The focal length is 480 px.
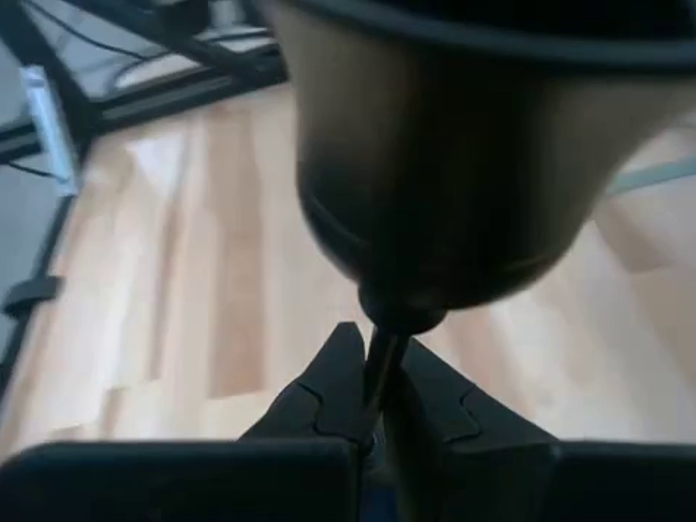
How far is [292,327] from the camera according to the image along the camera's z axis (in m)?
0.369

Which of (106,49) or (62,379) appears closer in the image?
(62,379)

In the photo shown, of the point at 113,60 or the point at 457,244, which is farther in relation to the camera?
the point at 113,60

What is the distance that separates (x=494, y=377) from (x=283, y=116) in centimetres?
37.3

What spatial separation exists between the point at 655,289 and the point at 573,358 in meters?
0.076

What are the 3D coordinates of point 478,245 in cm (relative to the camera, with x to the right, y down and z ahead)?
(1.6, -0.2, 6.1)

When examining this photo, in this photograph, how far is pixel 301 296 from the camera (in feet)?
1.263

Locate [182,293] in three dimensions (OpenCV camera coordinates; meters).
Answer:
(-0.146, 0.029, 0.414)

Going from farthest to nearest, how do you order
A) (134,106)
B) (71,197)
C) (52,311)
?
(134,106) > (71,197) > (52,311)

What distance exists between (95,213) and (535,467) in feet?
1.837

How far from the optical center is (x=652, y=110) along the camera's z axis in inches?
1.76

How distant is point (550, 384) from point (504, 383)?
0.027 meters

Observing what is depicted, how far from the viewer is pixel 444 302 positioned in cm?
7.0

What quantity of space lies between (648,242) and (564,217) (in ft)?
1.126

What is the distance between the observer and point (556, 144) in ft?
0.157

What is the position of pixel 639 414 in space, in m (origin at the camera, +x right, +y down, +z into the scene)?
(0.168, 0.089, 0.283)

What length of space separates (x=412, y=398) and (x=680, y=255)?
1.126 ft

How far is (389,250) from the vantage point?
0.212ft

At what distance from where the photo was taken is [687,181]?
37.3 cm

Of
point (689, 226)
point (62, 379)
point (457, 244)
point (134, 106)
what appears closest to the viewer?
point (457, 244)

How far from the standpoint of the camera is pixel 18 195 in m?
0.575

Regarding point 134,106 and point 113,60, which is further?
point 113,60

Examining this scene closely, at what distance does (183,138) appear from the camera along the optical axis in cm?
56.2
